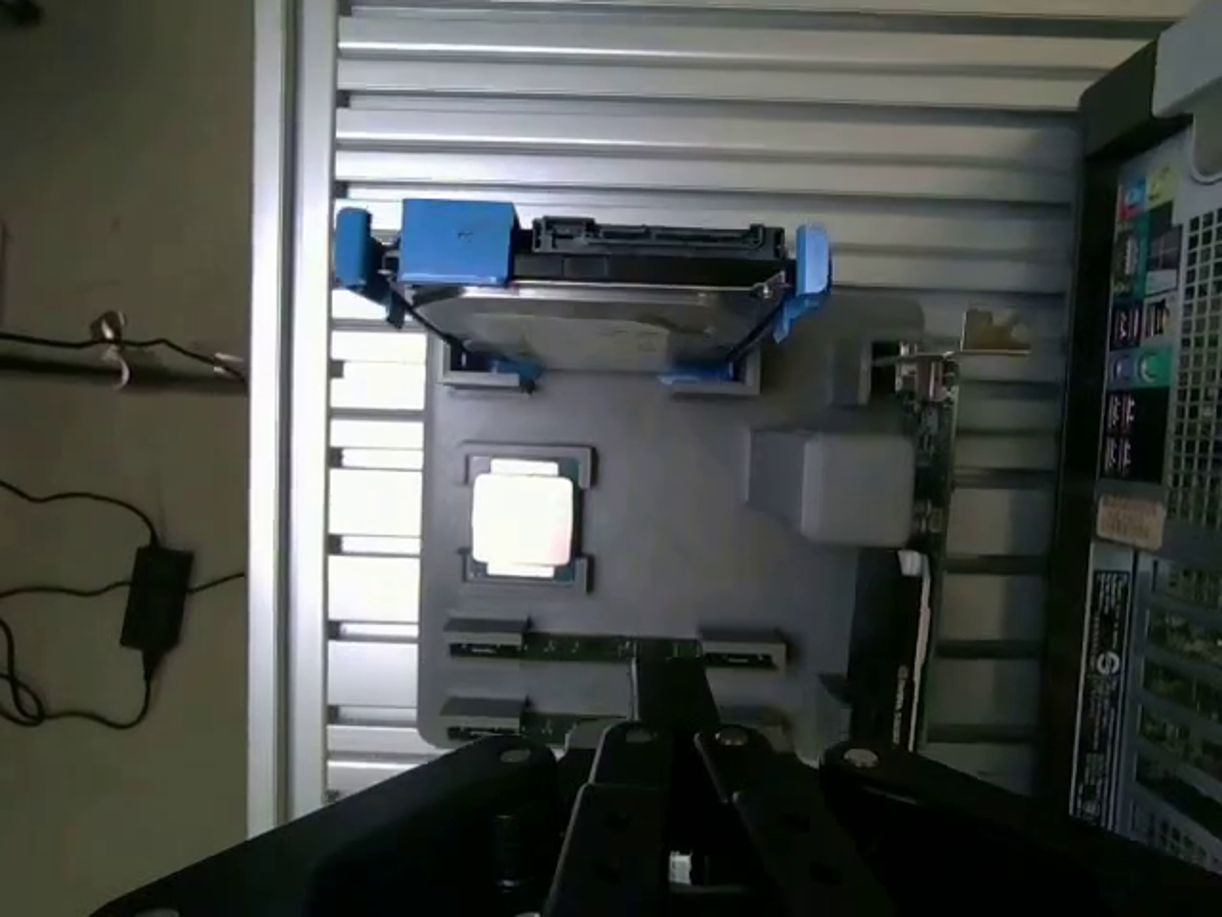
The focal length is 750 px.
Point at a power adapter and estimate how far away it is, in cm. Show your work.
Location: (159, 591)
Opposite edges: (143, 666), (167, 548)
Apparent span = √((167 - 143)² + (666 - 548)²) = 120 px
Physical span ≈ 20.5 cm
Distance from the camera = focal length × physical span / apparent span = 750 × 20.5 / 120 = 128.1 cm
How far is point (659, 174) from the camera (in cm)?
33.4
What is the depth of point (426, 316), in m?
0.212
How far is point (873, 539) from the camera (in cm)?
19.2
